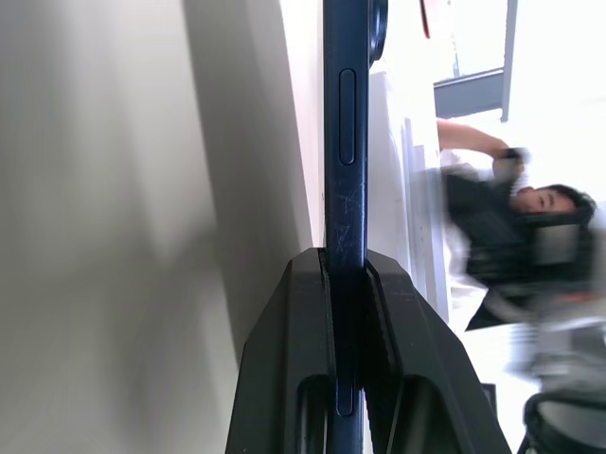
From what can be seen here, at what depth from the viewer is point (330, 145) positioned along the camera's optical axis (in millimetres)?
78

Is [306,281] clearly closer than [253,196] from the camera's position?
Yes

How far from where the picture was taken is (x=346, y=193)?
78 mm

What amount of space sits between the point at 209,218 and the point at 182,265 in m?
0.015

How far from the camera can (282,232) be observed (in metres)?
0.124

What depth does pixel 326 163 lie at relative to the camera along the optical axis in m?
0.079

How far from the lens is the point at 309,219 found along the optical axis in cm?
14.5

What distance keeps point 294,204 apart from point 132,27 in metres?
0.074

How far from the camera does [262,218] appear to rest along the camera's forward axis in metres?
0.114

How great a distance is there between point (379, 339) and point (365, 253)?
0.020m

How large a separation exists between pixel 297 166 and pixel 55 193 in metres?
0.090

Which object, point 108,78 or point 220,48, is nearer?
point 108,78

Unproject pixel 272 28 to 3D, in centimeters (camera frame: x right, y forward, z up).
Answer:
(-1.2, 13.4, 7.4)

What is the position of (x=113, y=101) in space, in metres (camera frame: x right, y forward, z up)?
(-0.038, 0.072, 0.025)

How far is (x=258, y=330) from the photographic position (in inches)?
2.64

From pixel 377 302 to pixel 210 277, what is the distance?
4.2 centimetres

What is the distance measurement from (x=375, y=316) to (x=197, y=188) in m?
0.052

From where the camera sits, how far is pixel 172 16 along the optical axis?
0.291ft

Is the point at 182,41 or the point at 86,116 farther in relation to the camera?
the point at 182,41

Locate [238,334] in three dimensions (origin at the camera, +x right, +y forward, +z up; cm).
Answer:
(-1.8, 9.9, -2.8)

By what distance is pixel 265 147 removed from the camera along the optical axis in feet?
0.399
